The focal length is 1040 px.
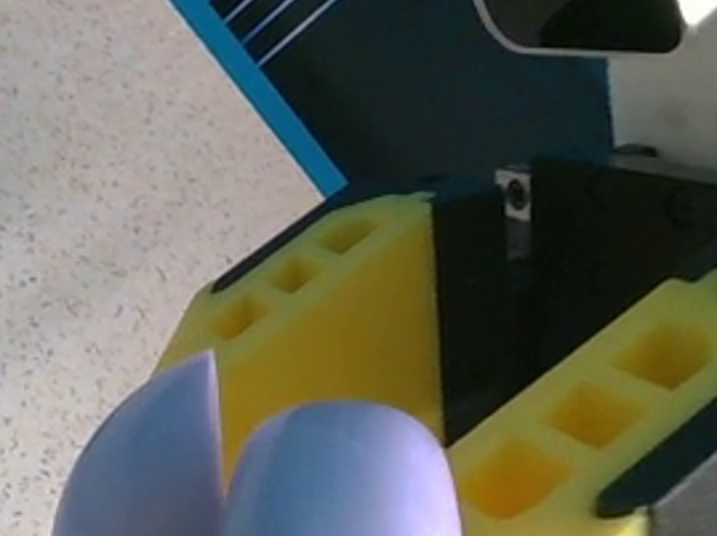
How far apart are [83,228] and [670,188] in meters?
0.346

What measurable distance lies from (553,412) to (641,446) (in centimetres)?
1.2

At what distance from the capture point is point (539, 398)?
11.6cm

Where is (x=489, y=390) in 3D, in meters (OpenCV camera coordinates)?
(0.023, 0.022, 0.183)

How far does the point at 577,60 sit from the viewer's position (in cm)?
66.5

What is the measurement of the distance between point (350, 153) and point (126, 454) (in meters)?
0.628

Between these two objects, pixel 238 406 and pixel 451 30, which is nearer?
pixel 238 406

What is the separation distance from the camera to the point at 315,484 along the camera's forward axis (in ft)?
0.259

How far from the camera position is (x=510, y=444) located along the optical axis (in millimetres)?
111

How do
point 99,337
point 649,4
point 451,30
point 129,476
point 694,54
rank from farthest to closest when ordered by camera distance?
point 451,30 → point 99,337 → point 694,54 → point 649,4 → point 129,476

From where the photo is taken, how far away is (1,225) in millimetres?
416

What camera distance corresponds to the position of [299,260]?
0.169 metres

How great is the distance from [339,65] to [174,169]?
201mm

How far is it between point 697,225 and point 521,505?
60 mm

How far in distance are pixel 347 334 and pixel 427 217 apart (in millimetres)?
23

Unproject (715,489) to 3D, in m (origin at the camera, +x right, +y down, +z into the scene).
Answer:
(0.035, 0.022, 0.101)

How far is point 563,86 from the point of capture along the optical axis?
0.673 m

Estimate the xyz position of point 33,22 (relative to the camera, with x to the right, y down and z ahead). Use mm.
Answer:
(-162, -122, 519)

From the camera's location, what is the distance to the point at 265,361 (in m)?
0.152

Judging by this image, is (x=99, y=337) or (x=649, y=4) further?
(x=99, y=337)

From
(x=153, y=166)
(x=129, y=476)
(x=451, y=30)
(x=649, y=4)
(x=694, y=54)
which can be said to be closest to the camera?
(x=129, y=476)

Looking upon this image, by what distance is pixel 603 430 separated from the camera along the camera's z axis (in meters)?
0.113

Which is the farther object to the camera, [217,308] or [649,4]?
[217,308]
